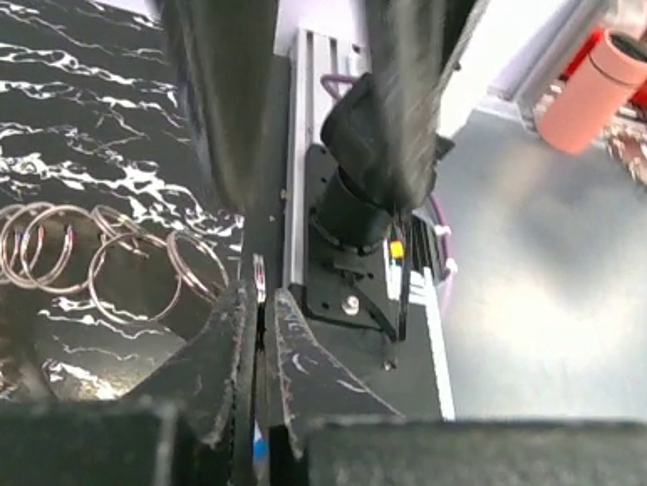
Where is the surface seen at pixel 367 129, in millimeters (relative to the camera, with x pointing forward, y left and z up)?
(463, -31, 80)

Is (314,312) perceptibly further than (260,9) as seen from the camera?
Yes

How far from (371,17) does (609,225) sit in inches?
27.46

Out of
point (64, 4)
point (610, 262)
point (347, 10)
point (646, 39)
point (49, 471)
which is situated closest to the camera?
point (49, 471)

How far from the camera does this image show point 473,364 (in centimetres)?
53.8

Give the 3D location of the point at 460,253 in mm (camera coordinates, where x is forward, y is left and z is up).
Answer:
(619, -126, -10)

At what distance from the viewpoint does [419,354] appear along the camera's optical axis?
52.3 cm

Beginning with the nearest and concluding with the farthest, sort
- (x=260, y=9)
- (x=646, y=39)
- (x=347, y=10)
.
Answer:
(x=260, y=9) → (x=347, y=10) → (x=646, y=39)

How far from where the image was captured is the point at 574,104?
76.8 centimetres

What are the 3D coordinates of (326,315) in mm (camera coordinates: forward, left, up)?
(506, -1, -56)

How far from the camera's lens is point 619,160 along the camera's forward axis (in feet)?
2.759

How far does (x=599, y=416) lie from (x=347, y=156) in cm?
29.9

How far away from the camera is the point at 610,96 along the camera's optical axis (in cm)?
74.3

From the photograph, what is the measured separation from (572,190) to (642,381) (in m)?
0.243

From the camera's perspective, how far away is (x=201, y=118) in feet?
0.413

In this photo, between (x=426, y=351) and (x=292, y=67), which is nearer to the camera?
(x=426, y=351)

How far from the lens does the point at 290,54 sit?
2.490 ft

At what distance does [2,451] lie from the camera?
1.26 inches

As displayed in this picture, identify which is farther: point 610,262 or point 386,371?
point 610,262

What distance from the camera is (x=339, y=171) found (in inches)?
20.96

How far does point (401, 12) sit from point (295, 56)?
65.5cm

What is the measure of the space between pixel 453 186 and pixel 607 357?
0.215 metres

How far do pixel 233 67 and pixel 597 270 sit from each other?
0.620 metres
